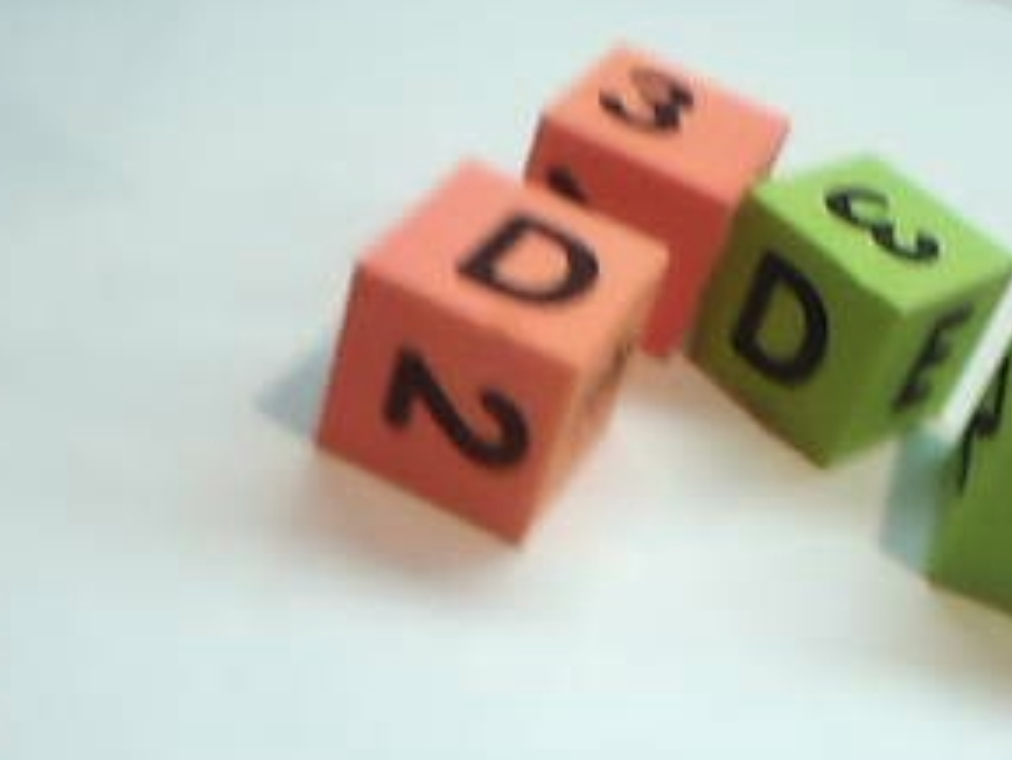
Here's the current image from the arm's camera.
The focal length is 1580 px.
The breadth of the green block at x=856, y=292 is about 7 cm.
